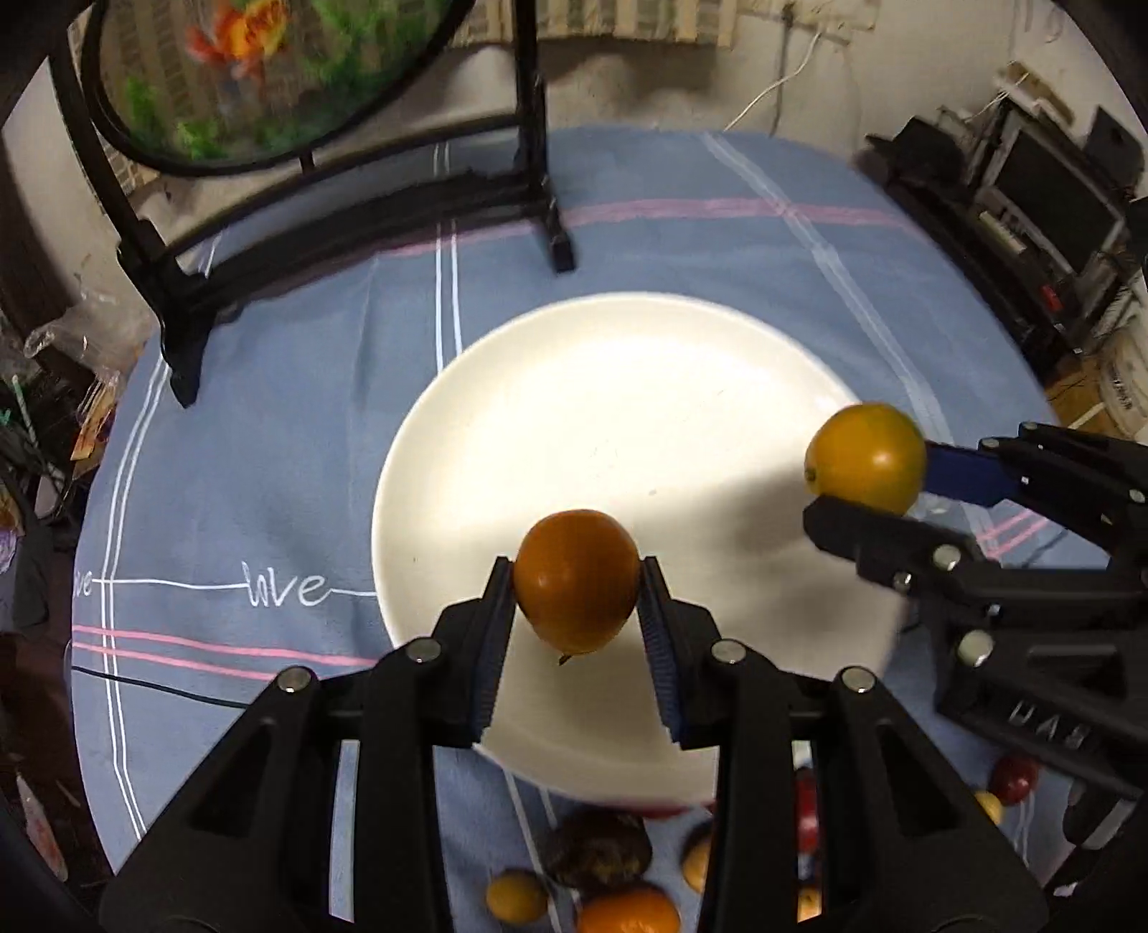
1. Someone told to hand over the left one of the round orange-yellow fruit at (575, 565) and the yellow fruit at (867, 455), as seen in this photo, gives the round orange-yellow fruit at (575, 565). Was that wrong?
no
2. In a selfie-style mirrored version of this photo, is the yellow fruit at (867, 455) on the left side?
yes
